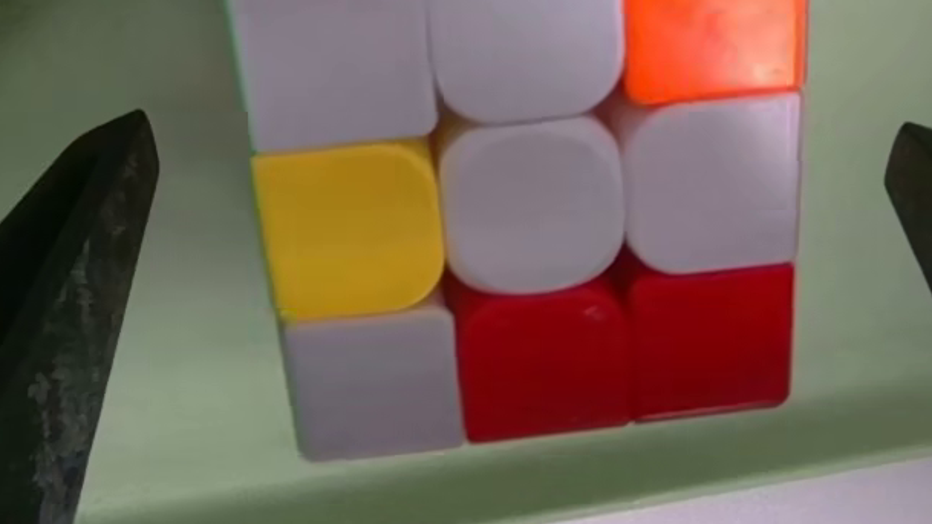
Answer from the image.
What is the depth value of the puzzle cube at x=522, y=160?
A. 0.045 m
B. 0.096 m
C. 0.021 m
B. 0.096 m
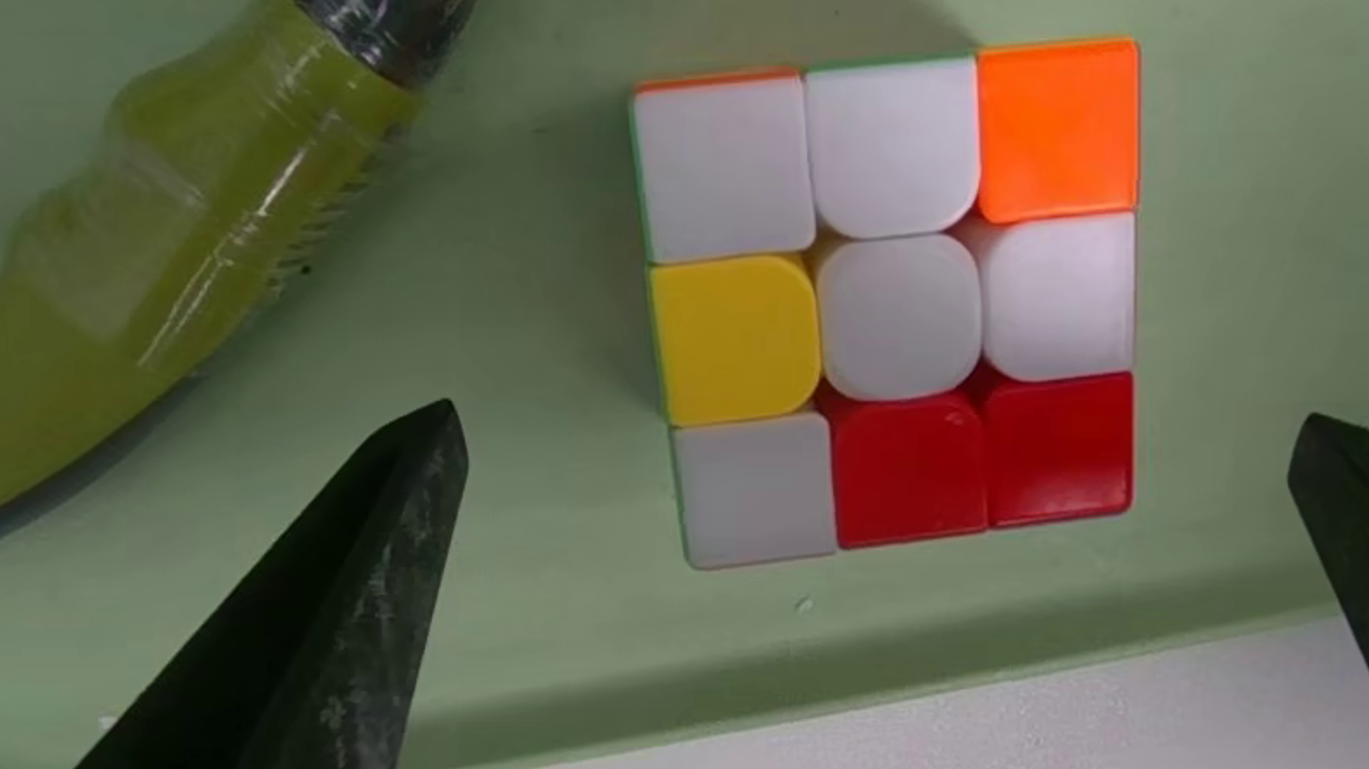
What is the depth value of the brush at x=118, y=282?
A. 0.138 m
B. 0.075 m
A. 0.138 m
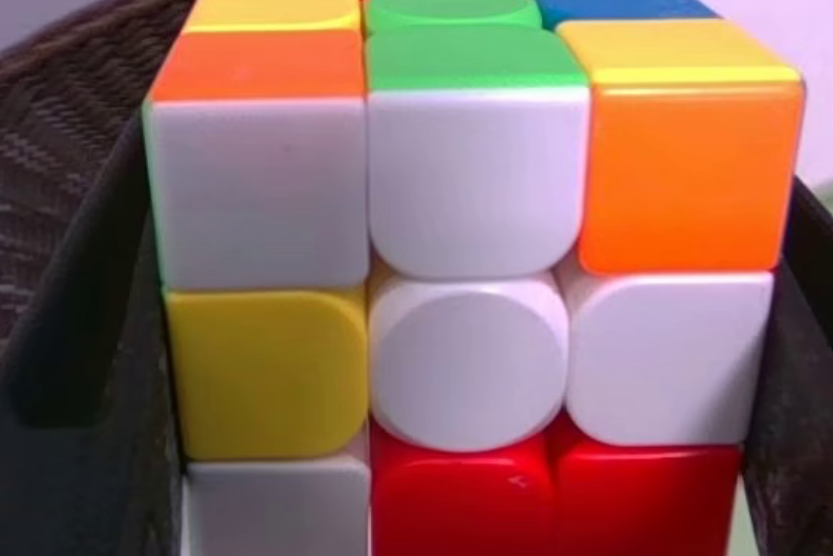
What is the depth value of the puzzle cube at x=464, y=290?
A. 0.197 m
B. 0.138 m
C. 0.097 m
C. 0.097 m
